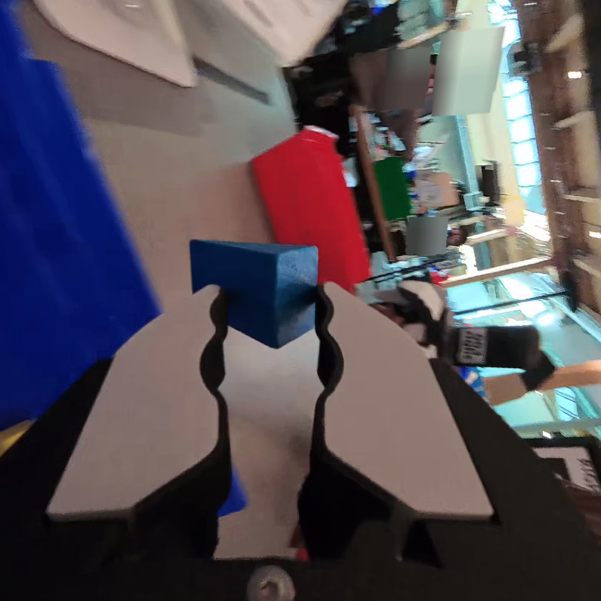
Prompt: Estimate the extra distance from the camera to the point at column 556, row 432 compared with the blue rectangular wooden block at column 258, row 290.
Response: 189.9 inches

Prompt: How far is the point at column 304, row 144 from where the picture was taken?
Response: 22.9 inches

Prompt: what's the real distance the point at column 81, row 455 to the point at column 126, row 373
Response: 0.9 inches

Prompt: Determine whether the point at column 126, row 373 is positioned at a distance of less than 4.5 inches from the camera.
Response: Yes

Prompt: How far off is the point at column 556, row 432 from the blue rectangular wooden block at column 258, row 290?
Response: 234.5 inches

Prompt: From the camera's point of view, which is nearer: the point at column 81, row 455 or the point at column 321, row 151?
Response: The point at column 81, row 455

